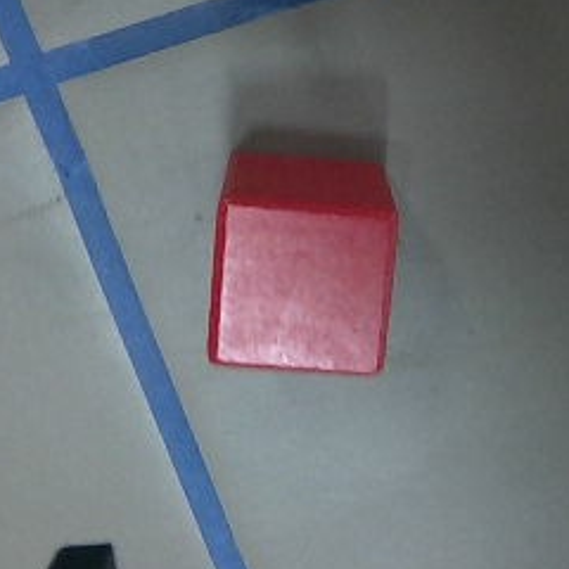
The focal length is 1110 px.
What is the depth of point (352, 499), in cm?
39.7
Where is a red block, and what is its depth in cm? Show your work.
Position in the image: (302, 276)
Edge pixels: (295, 367), (312, 159)
Size in pixels = √((312 − 295)² + (367 − 159)²) = 209 px
True size ≈ 6.3 cm
Depth = focal length × true size ÷ size in pixels = 1110 × 6.3 ÷ 209 = 33.5 cm
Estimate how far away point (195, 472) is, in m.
0.389
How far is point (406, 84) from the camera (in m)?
0.348
